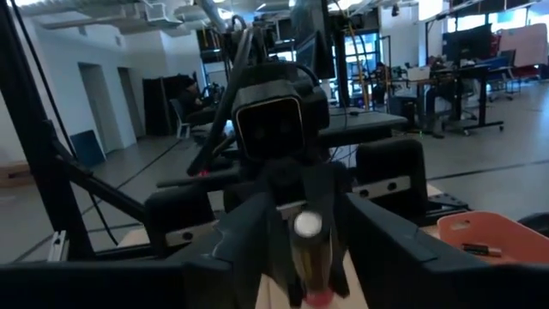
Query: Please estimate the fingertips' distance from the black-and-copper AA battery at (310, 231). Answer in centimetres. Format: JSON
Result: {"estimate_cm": 2.2}
